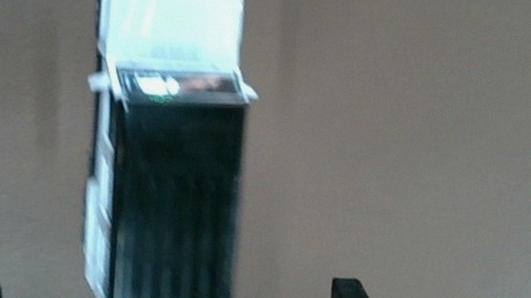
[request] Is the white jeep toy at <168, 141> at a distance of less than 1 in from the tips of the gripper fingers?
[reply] no
